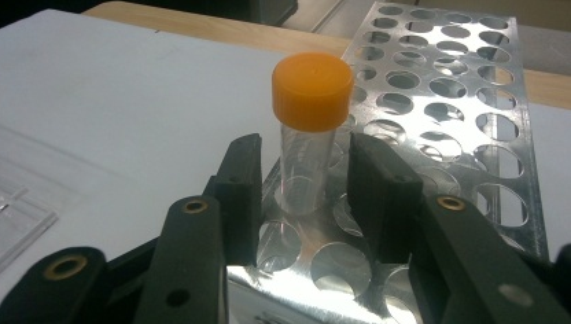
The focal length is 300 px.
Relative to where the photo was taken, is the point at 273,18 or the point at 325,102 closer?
the point at 325,102

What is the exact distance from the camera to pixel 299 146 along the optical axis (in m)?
0.085

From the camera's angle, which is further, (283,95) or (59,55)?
(59,55)

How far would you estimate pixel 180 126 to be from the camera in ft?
0.838

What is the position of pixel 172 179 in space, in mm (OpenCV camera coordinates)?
(-83, 12, 217)

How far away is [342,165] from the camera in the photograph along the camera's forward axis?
0.407 feet

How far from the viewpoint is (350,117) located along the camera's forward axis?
0.481 feet

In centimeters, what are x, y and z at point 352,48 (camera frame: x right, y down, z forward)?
(4.3, -7.4, 19.4)

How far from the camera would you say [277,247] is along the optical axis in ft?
0.331

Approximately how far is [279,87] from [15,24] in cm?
51.8

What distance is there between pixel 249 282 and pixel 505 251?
69 mm

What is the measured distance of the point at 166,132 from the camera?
0.825 feet

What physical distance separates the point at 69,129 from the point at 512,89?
32.2 centimetres

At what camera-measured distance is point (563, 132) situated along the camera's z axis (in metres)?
0.244

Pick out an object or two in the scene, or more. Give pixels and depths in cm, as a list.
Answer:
- metal rack (438, 106): 14.9 cm

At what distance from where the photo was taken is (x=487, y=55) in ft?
0.590

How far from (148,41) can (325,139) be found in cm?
35.9

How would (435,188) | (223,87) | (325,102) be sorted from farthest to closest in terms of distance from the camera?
(223,87) > (435,188) > (325,102)
